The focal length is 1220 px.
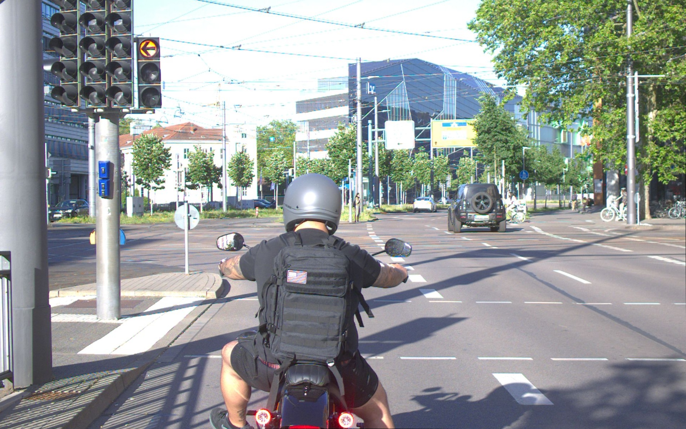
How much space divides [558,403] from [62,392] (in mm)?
3614

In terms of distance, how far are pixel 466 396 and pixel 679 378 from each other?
212cm

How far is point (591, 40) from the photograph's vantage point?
204 feet

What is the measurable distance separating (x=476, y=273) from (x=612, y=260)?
5823 millimetres

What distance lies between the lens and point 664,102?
65648mm

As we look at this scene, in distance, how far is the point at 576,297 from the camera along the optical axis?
723 inches

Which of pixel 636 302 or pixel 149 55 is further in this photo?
pixel 636 302

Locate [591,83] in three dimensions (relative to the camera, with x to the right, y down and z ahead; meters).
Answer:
(13.80, -6.94, 67.51)

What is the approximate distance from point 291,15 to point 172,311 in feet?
44.7

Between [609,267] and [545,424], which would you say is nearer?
[545,424]

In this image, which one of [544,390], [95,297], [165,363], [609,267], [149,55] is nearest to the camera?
[544,390]

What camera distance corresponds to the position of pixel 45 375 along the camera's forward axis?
28.7 ft

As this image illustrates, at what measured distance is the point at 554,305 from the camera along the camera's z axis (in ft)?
55.9

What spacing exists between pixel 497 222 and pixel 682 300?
93.9 feet

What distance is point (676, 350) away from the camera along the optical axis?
39.7ft

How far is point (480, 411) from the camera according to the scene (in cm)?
864

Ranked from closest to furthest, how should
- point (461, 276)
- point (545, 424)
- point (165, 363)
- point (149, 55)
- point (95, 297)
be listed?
1. point (545, 424)
2. point (165, 363)
3. point (149, 55)
4. point (95, 297)
5. point (461, 276)

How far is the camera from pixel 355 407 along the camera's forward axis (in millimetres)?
5378

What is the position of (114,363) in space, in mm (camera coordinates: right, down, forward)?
(-1975, 1322, 10666)

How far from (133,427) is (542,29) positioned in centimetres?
5783

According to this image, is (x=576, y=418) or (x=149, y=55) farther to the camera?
(x=149, y=55)

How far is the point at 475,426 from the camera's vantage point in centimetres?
806

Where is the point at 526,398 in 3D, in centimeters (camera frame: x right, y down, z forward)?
(140, 141, 925)
